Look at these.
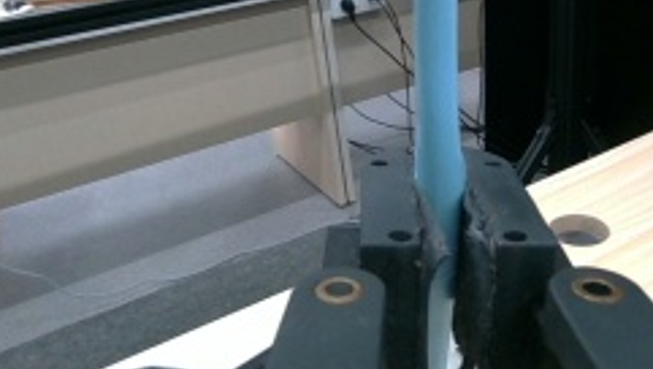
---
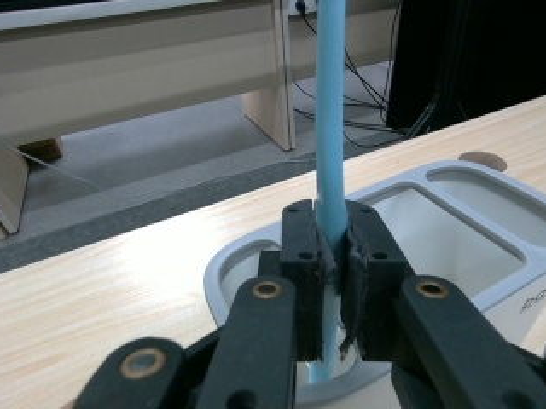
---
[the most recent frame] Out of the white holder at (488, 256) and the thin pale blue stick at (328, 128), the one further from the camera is the white holder.
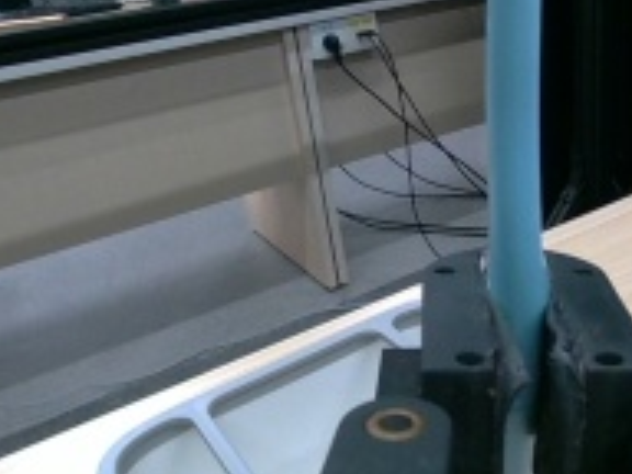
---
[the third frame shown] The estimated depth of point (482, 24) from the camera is 6 feet.
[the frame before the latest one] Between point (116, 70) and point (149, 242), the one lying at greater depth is point (116, 70).
